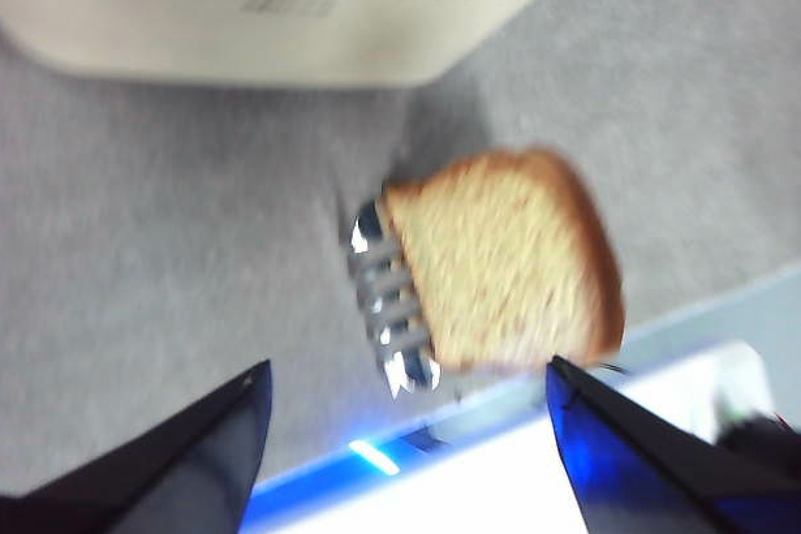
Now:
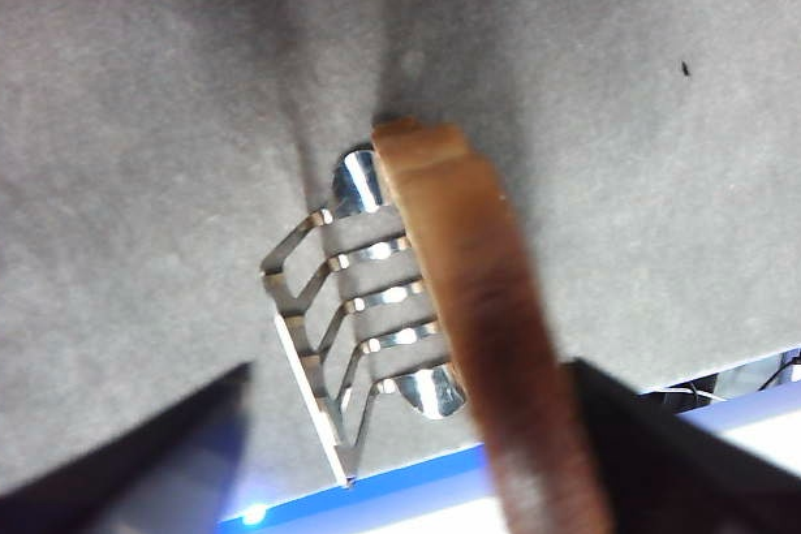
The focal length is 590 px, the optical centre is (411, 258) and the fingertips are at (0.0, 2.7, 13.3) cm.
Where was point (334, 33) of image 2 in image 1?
[361, 134]
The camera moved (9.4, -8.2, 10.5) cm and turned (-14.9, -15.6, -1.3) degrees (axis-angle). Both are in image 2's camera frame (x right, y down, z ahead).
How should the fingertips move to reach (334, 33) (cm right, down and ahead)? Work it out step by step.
Same point in image 1: (361, 134)
Lens distortion: small
Corrected for the turn = (361, 134) rotated by (14.9, 15.6, 1.3) degrees = (532, -43)
Shift in x = 532 - 334 = 198 px
Pixels from centre = 532 - 411 = 121 px
Depth = (focal length · move right - pixels from centre · move ahead) / shift = (590 · 9.4 - 121 · 10.5) / 198 = (5546 - 1270.5) / 198 = 4275.5 / 198 = 21.6 cm
Right of the camera = (x - centre x) · depth / focal length = (334 - 411) · 21.6 / 590 = -2.8 cm
Down from the camera = (y - centre y) · depth / focal length = (33 - 258) · 21.6 / 590 = -8.2 cm
Offset = (right, down, depth) - fingertips = (-2.8, -8.2, 21.6) - (0.0, 2.7, 13.3) = (-2.8, -10.9, 8.3) cm
Between the fingers? no
